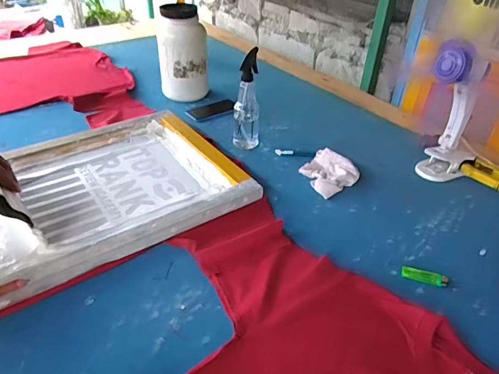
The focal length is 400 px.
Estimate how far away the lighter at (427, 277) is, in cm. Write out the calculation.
Edges: (400, 271), (448, 282)
Real span ≈ 8.9 cm
Apparent span = sqrt((448 - 400)^2 + (282 - 271)^2) = 49 px
Distance from the camera = focal length * real span / apparent span = 400 * 8.9 / 49 = 72.7 cm
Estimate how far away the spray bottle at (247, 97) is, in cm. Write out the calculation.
Edges: (250, 49), (250, 149)
Real span ≈ 25.9 cm
Apparent span = 149 - 49 = 100 px
Distance from the camera = focal length * real span / apparent span = 400 * 25.9 / 100 = 103.6 cm
